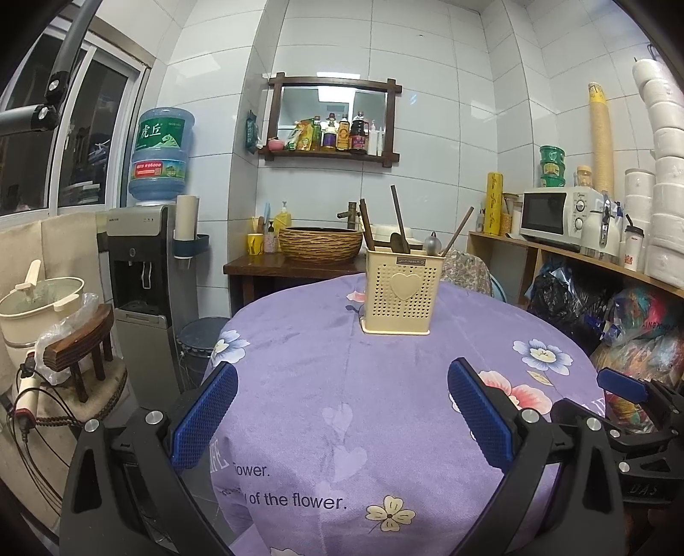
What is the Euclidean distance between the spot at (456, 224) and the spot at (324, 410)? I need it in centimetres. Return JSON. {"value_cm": 148.4}
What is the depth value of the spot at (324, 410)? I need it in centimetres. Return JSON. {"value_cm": 27.8}
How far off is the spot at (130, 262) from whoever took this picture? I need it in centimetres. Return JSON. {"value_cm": 77.0}
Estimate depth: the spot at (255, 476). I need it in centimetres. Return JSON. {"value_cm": 18.7}
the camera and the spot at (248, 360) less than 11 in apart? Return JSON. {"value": false}
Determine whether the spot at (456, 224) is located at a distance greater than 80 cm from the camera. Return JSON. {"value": true}
